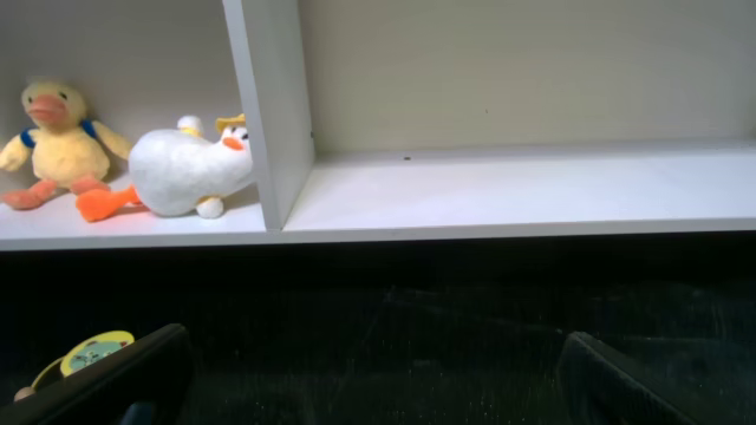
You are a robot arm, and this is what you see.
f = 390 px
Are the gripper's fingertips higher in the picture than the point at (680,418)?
yep
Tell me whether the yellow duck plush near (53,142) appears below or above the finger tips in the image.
above
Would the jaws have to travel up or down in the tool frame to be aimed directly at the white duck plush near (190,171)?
down
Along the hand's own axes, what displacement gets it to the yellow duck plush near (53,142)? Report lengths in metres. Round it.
left 0.33 metres / down 0.04 metres / forward 0.29 metres
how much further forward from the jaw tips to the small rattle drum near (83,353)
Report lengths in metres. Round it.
~0.14 metres
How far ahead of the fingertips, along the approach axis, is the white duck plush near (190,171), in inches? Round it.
~9 inches
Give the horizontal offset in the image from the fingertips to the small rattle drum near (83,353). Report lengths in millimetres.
left 234 millimetres
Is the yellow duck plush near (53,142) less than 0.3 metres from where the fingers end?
nope
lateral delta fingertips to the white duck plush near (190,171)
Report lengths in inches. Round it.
left 6 inches
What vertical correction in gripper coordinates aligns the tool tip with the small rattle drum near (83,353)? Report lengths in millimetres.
down 165 millimetres
